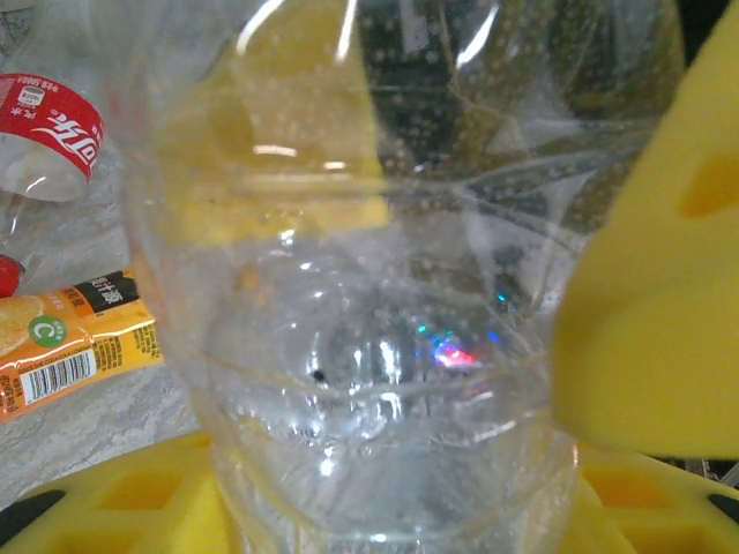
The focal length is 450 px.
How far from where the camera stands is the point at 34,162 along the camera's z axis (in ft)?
0.815

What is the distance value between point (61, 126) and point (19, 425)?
17.0 cm

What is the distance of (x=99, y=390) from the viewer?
0.280 metres

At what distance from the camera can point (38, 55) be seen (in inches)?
12.74

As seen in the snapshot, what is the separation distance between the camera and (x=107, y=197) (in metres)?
0.325

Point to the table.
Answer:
[104,433]

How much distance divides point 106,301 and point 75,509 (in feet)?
0.706

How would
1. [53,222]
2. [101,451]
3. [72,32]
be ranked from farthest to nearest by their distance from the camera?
[72,32]
[53,222]
[101,451]

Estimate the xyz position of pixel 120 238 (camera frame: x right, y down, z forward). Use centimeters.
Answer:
(-18.2, -2.8, 32.1)

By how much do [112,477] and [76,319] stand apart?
200 mm

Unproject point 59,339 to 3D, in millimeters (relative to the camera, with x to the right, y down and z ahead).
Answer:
(-157, 31, 223)

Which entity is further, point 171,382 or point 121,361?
point 171,382

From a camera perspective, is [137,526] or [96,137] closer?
[137,526]

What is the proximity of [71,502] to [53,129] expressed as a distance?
26.4 centimetres

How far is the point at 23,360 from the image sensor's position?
0.689 ft

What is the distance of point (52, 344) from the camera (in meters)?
0.220

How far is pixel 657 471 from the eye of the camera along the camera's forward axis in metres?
0.068

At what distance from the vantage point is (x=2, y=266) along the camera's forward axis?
0.230 m
